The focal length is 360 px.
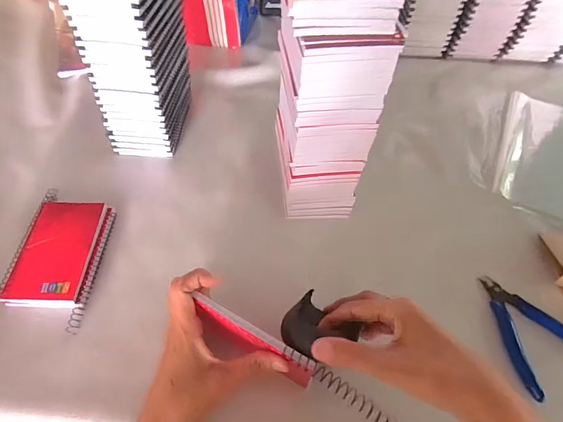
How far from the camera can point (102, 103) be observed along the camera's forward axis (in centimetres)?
45.2

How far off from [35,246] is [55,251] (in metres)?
0.027

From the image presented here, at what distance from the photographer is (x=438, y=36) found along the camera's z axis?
0.664 meters

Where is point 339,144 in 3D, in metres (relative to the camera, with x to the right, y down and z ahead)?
(0.059, -0.070, 0.389)

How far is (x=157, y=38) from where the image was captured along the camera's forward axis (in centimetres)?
40.5

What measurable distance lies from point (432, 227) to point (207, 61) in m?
0.507

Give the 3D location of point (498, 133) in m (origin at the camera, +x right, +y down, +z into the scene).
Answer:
(0.319, -0.115, 0.572)

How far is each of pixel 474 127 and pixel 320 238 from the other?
30.1cm

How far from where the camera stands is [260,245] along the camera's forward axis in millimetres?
449

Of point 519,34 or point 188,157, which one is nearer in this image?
point 188,157

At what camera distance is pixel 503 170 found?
0.520m

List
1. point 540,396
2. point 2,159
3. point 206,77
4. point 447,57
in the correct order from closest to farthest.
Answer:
point 540,396 → point 2,159 → point 206,77 → point 447,57

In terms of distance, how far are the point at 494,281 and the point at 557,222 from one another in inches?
4.75

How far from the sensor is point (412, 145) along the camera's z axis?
536 mm

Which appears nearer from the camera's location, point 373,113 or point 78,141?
point 373,113

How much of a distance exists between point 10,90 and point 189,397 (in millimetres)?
596

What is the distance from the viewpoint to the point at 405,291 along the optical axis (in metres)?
0.440

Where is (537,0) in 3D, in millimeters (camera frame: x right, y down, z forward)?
(402, -333, 616)

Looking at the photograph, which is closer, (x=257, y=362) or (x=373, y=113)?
(x=257, y=362)

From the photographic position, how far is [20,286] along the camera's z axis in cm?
36.7

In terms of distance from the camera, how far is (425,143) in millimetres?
542

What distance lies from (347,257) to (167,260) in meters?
0.222

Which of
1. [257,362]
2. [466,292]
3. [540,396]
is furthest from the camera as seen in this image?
[466,292]
